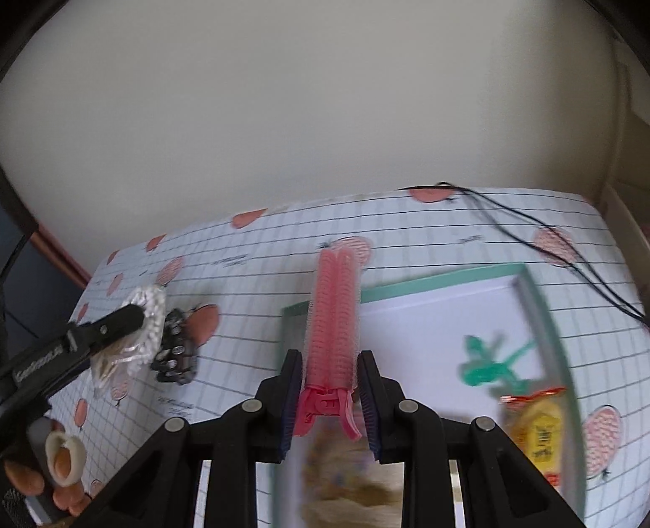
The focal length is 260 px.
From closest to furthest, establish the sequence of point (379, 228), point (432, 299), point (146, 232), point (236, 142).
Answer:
point (432, 299)
point (379, 228)
point (236, 142)
point (146, 232)

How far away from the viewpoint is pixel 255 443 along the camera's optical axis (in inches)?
2.40

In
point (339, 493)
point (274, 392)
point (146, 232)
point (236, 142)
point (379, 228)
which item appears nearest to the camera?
point (274, 392)

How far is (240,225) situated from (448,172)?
0.343 meters

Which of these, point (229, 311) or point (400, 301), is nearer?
point (400, 301)

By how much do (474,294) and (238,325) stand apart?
0.818 feet

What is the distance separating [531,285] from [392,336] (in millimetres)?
137

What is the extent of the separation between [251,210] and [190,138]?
18.7 centimetres

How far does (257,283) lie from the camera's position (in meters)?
0.312

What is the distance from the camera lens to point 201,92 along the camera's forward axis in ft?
1.023

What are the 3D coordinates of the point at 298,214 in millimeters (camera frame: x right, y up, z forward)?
(-39, 74, 378)

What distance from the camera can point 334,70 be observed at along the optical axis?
27.4 centimetres

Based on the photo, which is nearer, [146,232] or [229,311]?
[229,311]

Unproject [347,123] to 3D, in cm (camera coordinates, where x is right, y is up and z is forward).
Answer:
(3.1, 20.2, 33.2)

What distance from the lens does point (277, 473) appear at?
0.524 ft

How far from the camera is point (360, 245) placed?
297 millimetres

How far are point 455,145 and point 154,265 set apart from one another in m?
0.579

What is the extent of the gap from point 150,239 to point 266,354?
58.3 cm

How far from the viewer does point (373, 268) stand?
0.270m

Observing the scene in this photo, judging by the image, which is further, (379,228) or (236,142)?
(236,142)

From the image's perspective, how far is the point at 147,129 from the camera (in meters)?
0.367

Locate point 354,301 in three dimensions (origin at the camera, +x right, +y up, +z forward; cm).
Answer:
(1.5, -2.0, 13.5)

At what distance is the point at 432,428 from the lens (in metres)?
0.061
